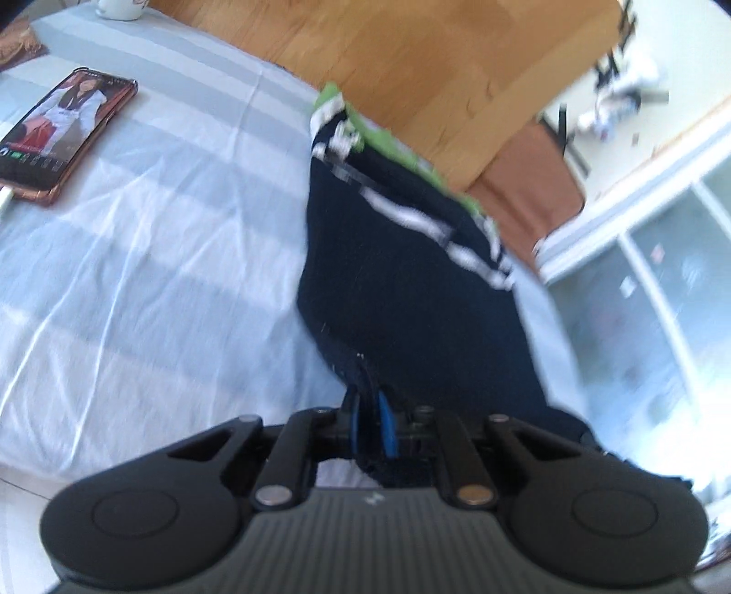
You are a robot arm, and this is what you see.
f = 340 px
range to the pale striped bedsheet located at (160, 237): 173mm.
est. distance the point at (472, 223) to the pale striped bedsheet located at (160, 237): 427mm.
depth reading for the point at (648, 248): 610mm.
the point at (442, 570) camera depth: 41mm.
more remote of the point at (186, 211) and the point at (472, 223): The point at (472, 223).
camera range to the point at (133, 316): 143mm.
